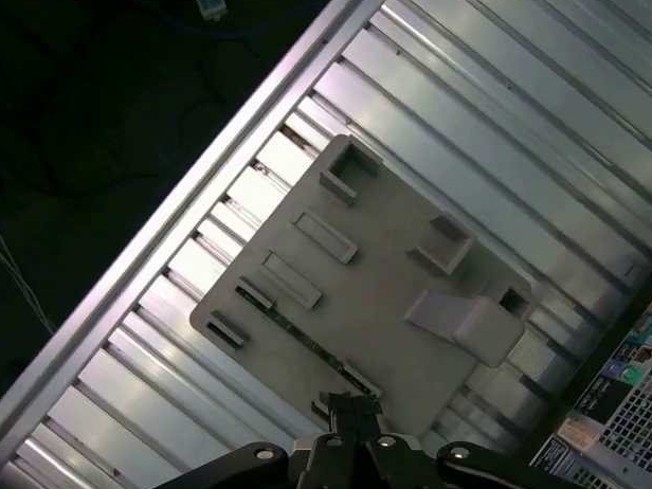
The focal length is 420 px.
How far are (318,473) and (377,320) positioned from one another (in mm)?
258

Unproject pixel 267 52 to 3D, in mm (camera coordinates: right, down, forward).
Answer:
(-167, -547, 1198)

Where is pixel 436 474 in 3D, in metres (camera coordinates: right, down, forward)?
(0.026, 0.055, 0.097)

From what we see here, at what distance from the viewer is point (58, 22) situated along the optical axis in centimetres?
117.1

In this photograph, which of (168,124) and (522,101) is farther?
(168,124)

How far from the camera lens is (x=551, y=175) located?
370 millimetres

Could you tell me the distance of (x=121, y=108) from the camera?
1176 mm

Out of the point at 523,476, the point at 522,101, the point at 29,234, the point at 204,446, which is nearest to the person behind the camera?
the point at 523,476

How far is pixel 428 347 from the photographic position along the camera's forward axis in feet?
1.15

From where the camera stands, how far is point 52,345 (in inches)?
13.72

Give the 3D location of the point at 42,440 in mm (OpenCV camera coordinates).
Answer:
(-239, 165, 347)

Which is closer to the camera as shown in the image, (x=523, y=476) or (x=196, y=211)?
(x=523, y=476)

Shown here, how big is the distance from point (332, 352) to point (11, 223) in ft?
3.97

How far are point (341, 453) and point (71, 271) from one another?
4.159 ft

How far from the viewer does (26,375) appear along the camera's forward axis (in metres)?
0.35

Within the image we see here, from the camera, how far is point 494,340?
8.47 inches

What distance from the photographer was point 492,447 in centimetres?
35.6

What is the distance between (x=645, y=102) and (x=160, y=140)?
1.11 meters

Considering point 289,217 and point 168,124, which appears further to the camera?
point 168,124

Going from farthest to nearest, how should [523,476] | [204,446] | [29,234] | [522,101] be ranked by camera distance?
[29,234] → [522,101] → [204,446] → [523,476]

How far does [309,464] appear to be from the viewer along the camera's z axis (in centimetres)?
10.4

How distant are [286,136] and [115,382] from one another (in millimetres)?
257

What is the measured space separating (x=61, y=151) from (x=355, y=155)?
114.1cm
